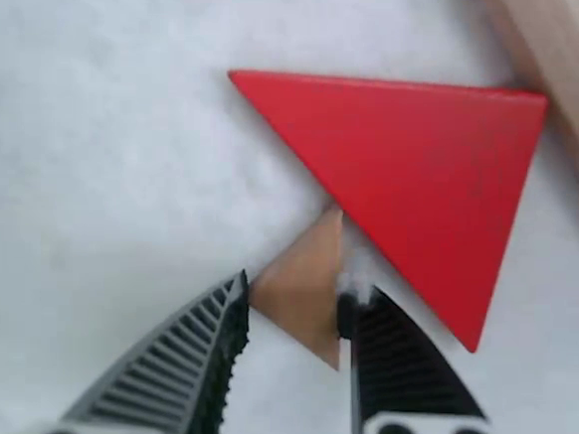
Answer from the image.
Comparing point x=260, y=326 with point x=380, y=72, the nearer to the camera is point x=380, y=72.
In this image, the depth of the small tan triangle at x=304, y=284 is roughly 4.4 inches.
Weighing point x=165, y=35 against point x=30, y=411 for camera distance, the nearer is point x=165, y=35.
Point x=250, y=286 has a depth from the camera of 4.7 inches.
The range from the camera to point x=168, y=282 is 4.7 inches.
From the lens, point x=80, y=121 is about 4.1 inches away.
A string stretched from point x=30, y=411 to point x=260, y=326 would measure 3.1 inches.
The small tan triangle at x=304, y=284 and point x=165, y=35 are 2.6 inches apart.
